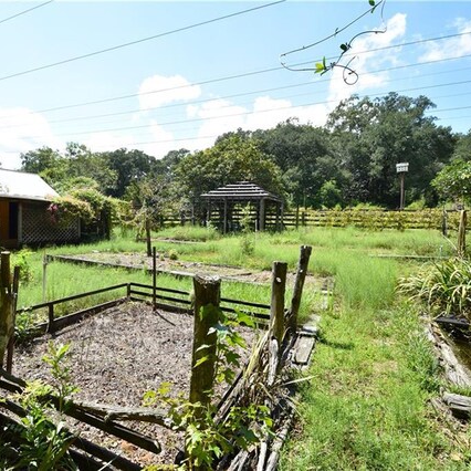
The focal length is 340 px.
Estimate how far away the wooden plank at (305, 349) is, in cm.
393.8
